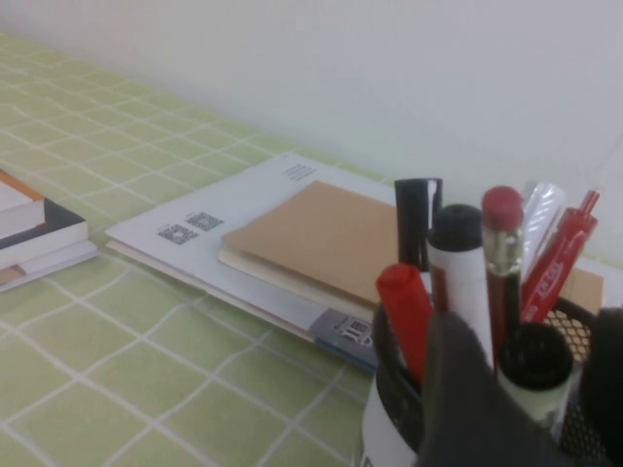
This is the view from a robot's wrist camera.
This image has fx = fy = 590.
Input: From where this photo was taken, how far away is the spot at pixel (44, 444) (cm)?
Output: Approximately 24.7 centimeters
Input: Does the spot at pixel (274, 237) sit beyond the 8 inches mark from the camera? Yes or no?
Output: Yes
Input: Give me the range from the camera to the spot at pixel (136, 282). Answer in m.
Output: Approximately 0.351 meters
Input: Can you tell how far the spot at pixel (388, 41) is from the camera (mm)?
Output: Approximately 521 millimeters
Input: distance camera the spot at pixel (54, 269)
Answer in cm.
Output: Approximately 34.8 centimeters
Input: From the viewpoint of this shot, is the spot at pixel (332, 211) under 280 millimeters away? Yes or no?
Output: No
